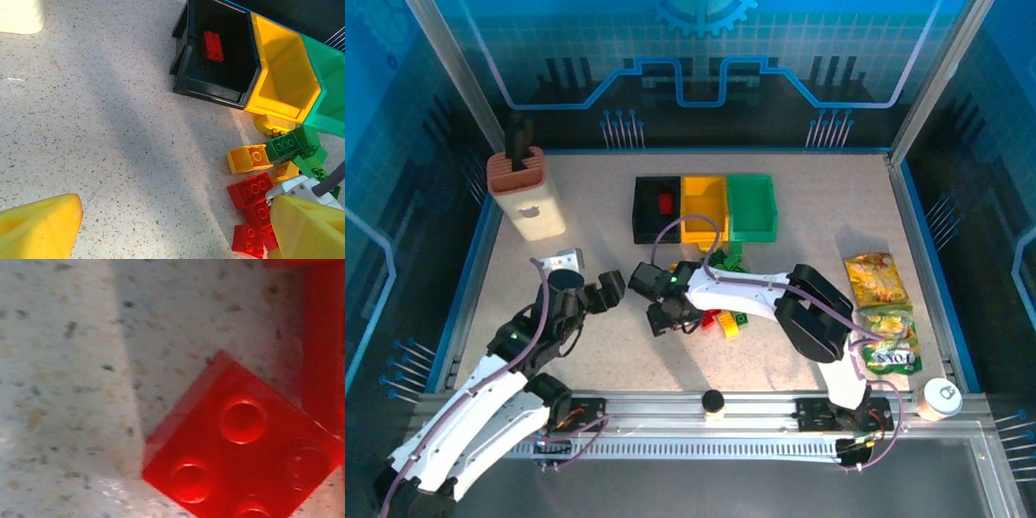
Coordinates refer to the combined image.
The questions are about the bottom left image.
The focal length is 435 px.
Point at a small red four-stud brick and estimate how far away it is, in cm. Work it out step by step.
Pixel: (244, 449)
Endpoints: (183, 414), (300, 504)
Size in pixels = sqrt((300 - 183)**2 + (504 - 414)**2) = 148 px
Real size ~ 3.0 cm
Distance = focal length * real size / size in pixels = 435 * 3.0 / 148 = 8.8 cm
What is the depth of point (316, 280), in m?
0.086
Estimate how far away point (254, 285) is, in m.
0.098
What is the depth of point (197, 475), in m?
0.088
